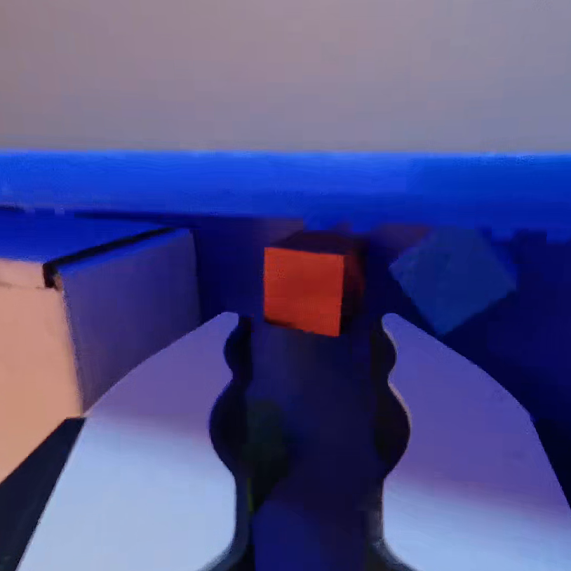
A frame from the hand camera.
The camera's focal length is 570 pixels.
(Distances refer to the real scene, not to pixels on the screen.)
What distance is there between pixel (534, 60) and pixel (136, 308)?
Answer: 0.108m.
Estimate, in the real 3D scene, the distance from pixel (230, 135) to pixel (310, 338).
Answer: 0.059m.
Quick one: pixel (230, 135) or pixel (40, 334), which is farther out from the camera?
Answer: Pixel (230, 135).
